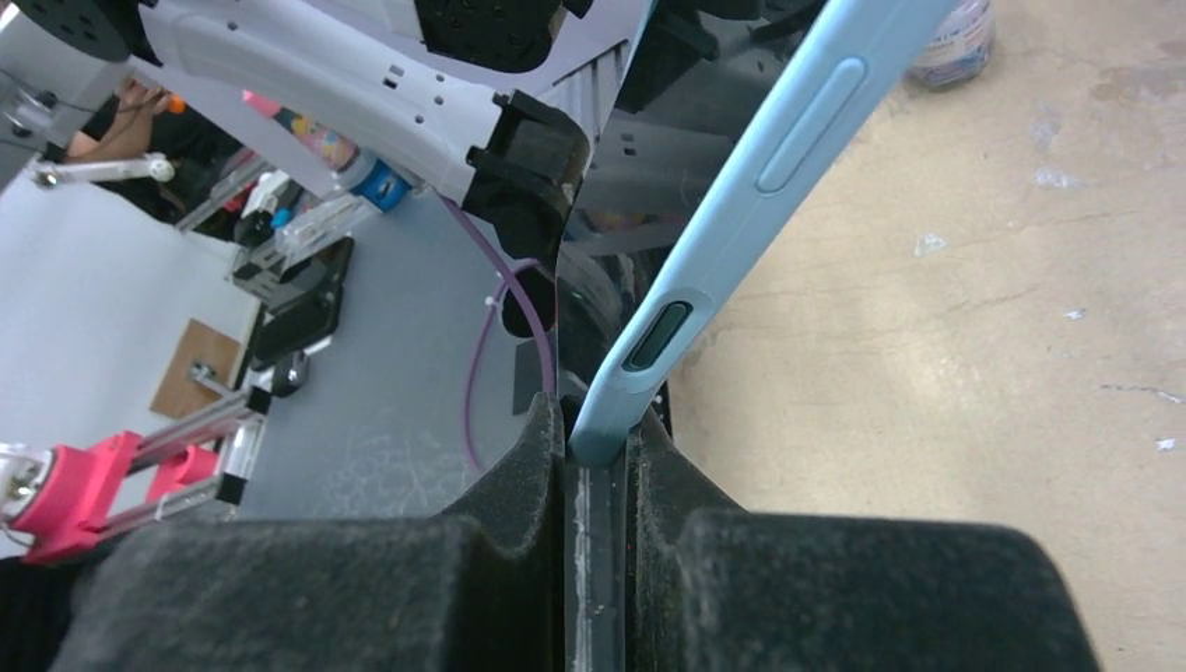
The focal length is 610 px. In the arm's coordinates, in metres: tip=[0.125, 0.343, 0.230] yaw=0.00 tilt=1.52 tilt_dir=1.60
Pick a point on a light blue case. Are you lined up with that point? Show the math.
Light blue case: pixel (870, 34)
Going straight down, the gripper lands at: (838, 590)
Error right in the image ≈ 0.078 m
Error up in the image ≈ -0.012 m (measured parallel to the ground, though from here the point appears above the landing spot)
Image right, in the arm's axes = (cos(yaw), sin(yaw)) = (cos(0.00), sin(0.00)) = (1.000, 0.000)
Image up, in the arm's axes = (-sin(yaw), cos(yaw)) = (0.000, 1.000)
Move = error right × image right + error up × image up = 0.078 × (1.000, 0.000) + (-0.012) × (0.000, 1.000) = (0.078, -0.012) m
Goal = tip + move = (0.125, 0.343) + (0.078, -0.012) = (0.203, 0.331) m
Length of the move = √(0.078² + (-0.012)²) = 0.079 m
Lined up (within 0.02 m)? 0.079 ≥ 0.02, so no
